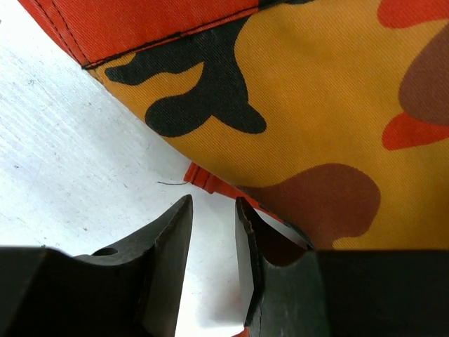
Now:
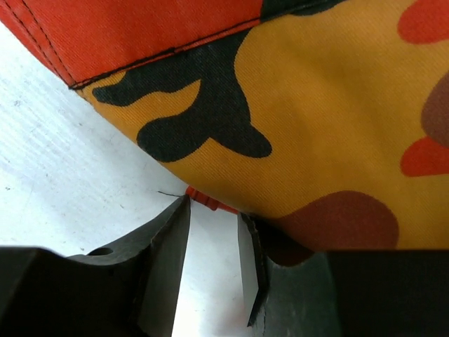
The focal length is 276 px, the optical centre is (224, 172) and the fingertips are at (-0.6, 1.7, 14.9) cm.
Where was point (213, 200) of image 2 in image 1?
[212, 177]
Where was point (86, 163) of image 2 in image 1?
[93, 142]
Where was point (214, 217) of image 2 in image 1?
[211, 198]
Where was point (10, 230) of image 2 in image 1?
[15, 209]
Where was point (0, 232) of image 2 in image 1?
[6, 211]
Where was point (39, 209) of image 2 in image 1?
[45, 188]
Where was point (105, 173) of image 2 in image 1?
[111, 152]
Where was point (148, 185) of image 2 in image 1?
[151, 165]
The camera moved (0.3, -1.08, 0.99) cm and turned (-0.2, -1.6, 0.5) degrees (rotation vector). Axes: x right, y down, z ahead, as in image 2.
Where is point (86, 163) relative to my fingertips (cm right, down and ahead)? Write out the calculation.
In image 1: (93, 142)
Lens distortion: small
Corrected for the turn = (93, 142) rotated by (0.2, 1.6, -0.5) degrees = (102, 143)
Disparity in y = 143 - 163 = -20 px
Pixels from centre = 143 - 172 = -29 px
Depth = (focal length · move down - pixels from centre · move ahead) / disparity = (276 · (-1.08) - (-29) · 0.99) / (-20) = (-298.08 - (-28.71)) / (-20) = -269.37 / (-20) = 13.5 cm
Right of the camera = (x - centre x) · depth / focal length = (86 - 224) · 13.5 / 276 = -6.8 cm
Down from the camera = (y - centre y) · depth / focal length = (163 - 172) · 13.5 / 276 = -0.4 cm
Offset = (right, down, depth) - fingertips = (-6.8, -0.4, 13.5) - (-0.6, 1.7, 14.9) = (-6.2, -2.1, -1.4) cm
Would closing now pinch that exact spot? no
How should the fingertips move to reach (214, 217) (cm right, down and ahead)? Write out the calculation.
In image 1: (211, 198)
Lens distortion: small
Corrected for the turn = (211, 198) rotated by (0.2, 1.6, -0.5) degrees = (219, 197)
Disparity in y = 197 - 217 = -20 px
Pixels from centre = 197 - 172 = 25 px
Depth = (focal length · move down - pixels from centre · move ahead) / disparity = (276 · (-1.08) - 25 · 0.99) / (-20) = (-298.08 - 24.75) / (-20) = -322.83 / (-20) = 16.1 cm
Right of the camera = (x - centre x) · depth / focal length = (214 - 224) · 16.1 / 276 = -0.6 cm
Down from the camera = (y - centre y) · depth / focal length = (217 - 172) · 16.1 / 276 = 2.6 cm
Offset = (right, down, depth) - fingertips = (-0.6, 2.6, 16.1) - (-0.6, 1.7, 14.9) = (0.0, 0.9, 1.2) cm
Would closing now pinch that exact spot? maybe
